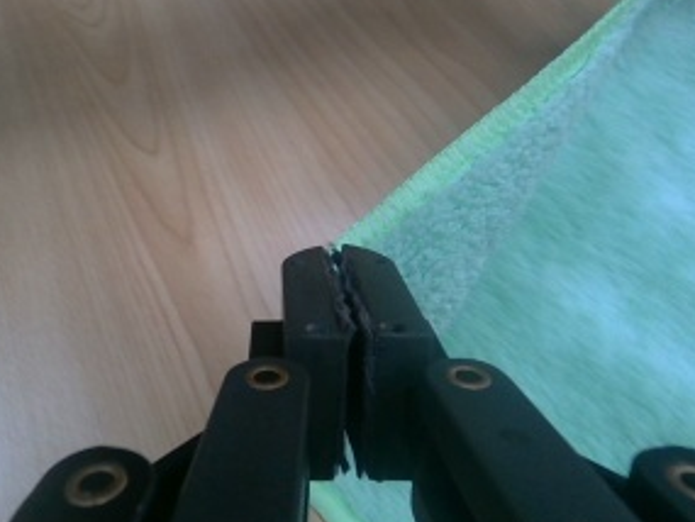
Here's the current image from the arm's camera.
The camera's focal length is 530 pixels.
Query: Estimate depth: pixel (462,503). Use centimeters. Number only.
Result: 6.2
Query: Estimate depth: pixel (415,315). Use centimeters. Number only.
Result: 8.3
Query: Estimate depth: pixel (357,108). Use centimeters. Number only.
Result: 20.5
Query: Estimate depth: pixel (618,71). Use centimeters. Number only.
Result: 22.0
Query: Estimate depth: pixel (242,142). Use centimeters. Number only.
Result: 19.4
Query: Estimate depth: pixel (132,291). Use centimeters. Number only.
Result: 16.3
